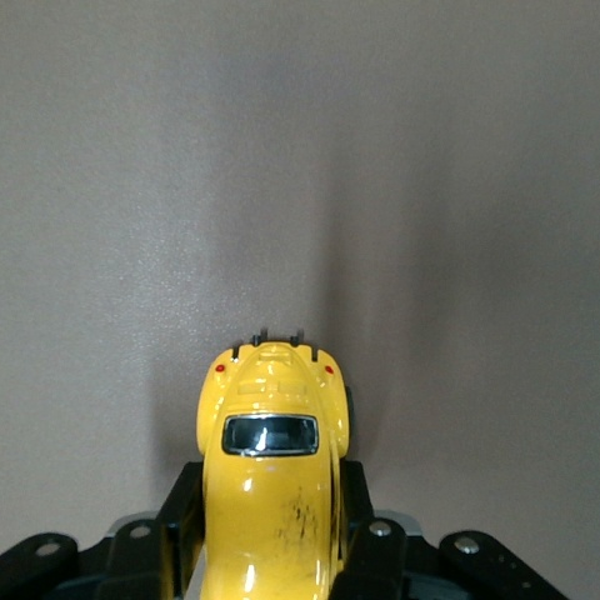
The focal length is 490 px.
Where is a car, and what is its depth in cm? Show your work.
Pixel: (271, 418)
Endpoints: (203, 468), (339, 468)
Apparent size = 339 − 203 = 136 px
Physical size ≈ 3.9 cm
Depth = focal length × physical size ÷ apparent size = 490 × 3.9 ÷ 136 = 14.1 cm
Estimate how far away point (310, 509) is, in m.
0.132
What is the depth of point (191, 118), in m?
0.140
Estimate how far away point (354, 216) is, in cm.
14.4
